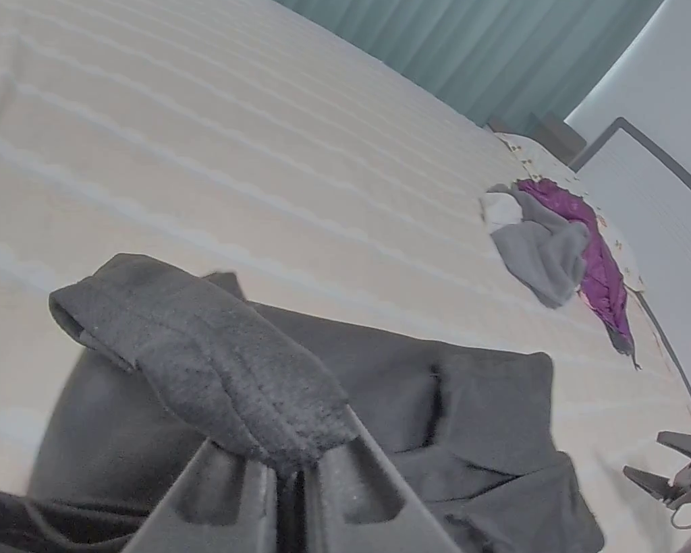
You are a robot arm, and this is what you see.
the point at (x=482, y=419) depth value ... 27.5 cm.
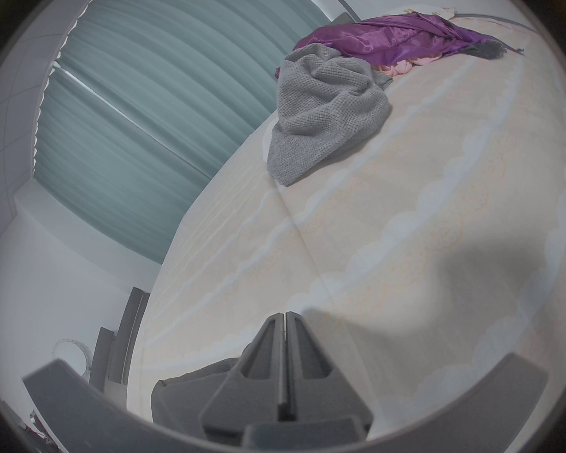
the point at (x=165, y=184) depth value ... 137.5 cm.
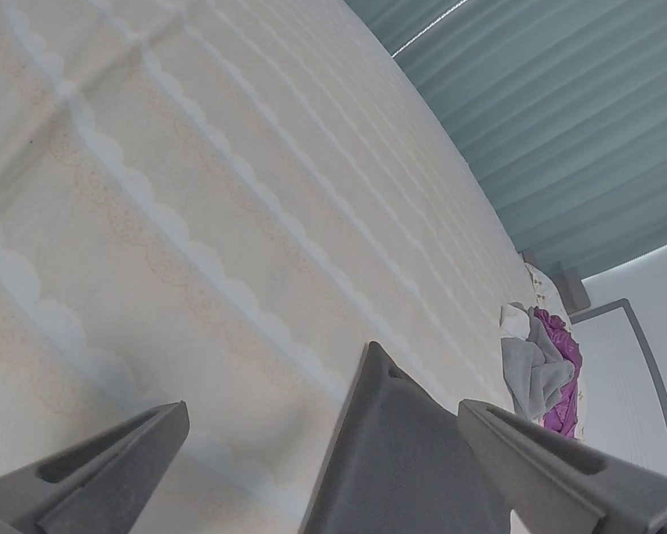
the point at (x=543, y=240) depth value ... 151.4 cm.
